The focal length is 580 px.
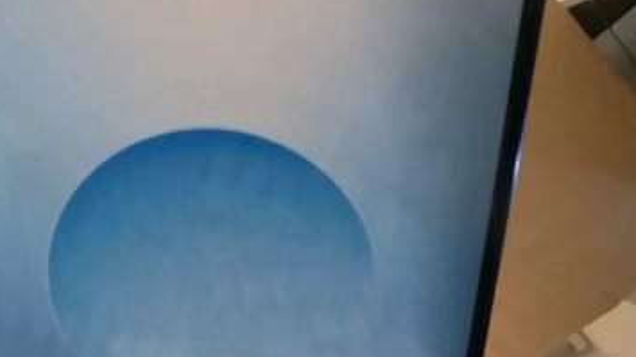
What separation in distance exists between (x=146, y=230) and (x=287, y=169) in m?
0.020

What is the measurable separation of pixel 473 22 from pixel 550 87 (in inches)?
37.22

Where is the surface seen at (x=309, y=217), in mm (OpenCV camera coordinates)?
(-1, 5, 77)

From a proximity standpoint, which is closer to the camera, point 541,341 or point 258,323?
point 258,323

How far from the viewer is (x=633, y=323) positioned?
3.194 metres

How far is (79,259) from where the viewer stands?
0.241ft

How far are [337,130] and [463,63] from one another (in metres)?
0.017

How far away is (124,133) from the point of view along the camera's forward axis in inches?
2.77

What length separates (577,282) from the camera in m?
0.978

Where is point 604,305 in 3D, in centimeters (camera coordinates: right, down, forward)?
(44.6, 20.3, 98.2)

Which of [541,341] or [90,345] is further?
[541,341]

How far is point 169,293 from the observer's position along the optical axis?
77mm

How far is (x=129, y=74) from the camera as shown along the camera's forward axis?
0.226ft

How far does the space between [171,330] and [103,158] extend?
1.02 inches

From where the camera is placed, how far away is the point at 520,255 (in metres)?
0.973

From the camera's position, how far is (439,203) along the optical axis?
0.079 meters

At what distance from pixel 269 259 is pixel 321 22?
3.0 cm

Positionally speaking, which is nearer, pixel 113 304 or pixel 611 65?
pixel 113 304

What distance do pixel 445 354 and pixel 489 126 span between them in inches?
1.28

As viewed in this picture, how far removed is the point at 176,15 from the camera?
0.223ft

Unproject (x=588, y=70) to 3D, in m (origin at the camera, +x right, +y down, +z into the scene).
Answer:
(0.395, -0.157, 0.952)
